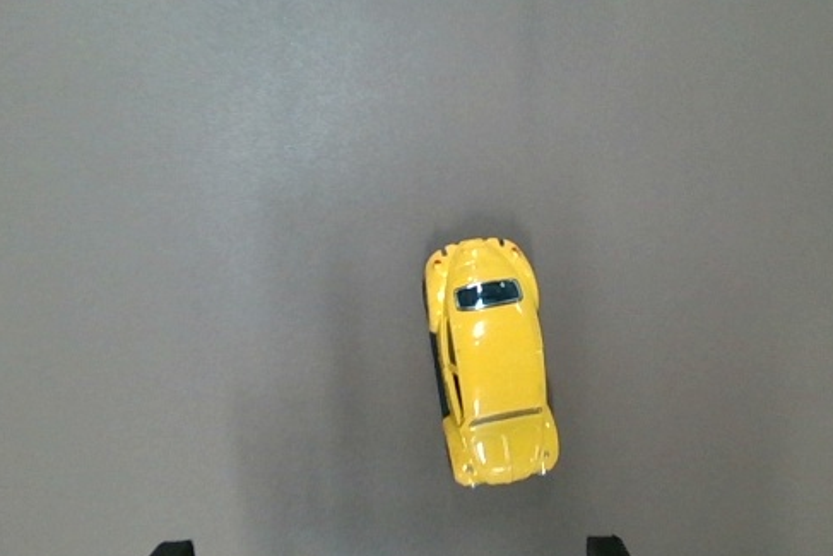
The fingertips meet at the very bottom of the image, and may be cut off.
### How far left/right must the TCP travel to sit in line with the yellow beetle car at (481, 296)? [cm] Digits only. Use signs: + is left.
-2.9

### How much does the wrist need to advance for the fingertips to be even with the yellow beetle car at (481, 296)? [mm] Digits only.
109

